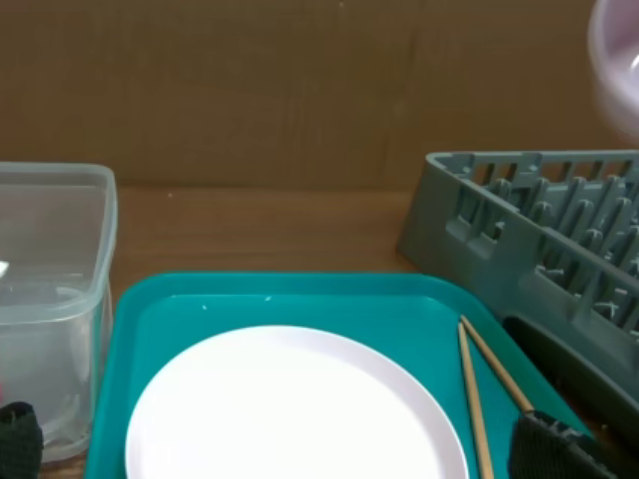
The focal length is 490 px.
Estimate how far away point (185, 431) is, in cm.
28.2
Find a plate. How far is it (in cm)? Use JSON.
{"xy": [292, 434], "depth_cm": 29.2}
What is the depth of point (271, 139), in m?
0.600
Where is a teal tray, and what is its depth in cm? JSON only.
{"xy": [395, 310], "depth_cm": 42.2}
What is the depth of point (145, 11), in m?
0.500
